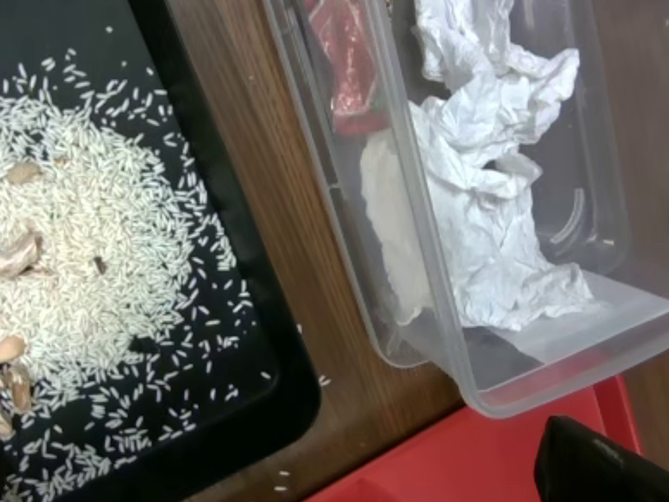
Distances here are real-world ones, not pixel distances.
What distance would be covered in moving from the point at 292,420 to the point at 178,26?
219 millimetres

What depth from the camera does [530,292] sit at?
12.40 inches

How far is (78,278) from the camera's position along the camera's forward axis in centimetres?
26.7

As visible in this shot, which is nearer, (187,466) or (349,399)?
(187,466)

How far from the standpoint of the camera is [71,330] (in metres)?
0.27

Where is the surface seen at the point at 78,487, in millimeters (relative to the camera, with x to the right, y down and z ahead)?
(-138, 127, 287)

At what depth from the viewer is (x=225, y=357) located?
306 millimetres

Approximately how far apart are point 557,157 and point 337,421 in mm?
214

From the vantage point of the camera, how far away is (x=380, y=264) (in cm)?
32.1

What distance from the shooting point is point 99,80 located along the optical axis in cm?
26.0

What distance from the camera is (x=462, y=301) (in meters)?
0.30

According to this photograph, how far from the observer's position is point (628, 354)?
0.28 m

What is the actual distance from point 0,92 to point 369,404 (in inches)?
10.44

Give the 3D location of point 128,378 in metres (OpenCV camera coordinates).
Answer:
(-0.109, 0.068, 0.287)

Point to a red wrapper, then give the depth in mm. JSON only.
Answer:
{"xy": [338, 21], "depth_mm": 285}

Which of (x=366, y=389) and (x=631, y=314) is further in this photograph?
(x=366, y=389)

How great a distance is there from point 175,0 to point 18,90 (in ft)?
0.29

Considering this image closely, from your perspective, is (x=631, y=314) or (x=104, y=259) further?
(x=631, y=314)
